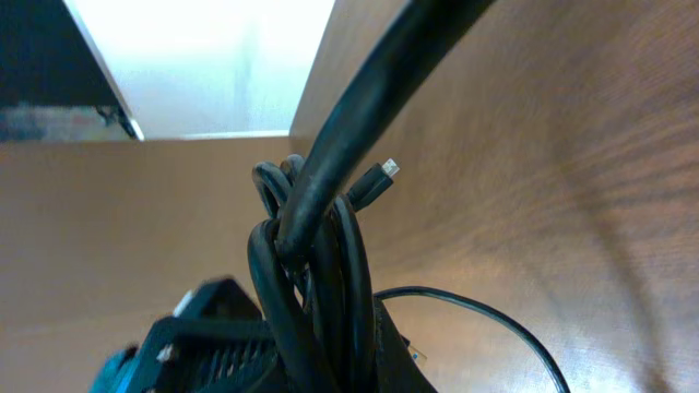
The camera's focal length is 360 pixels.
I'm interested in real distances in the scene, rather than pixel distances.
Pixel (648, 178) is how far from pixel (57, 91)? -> Roughly 94.4 cm.
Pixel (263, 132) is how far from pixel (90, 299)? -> Roughly 53.3 cm.
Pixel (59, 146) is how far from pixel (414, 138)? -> Roughly 84.1 cm.
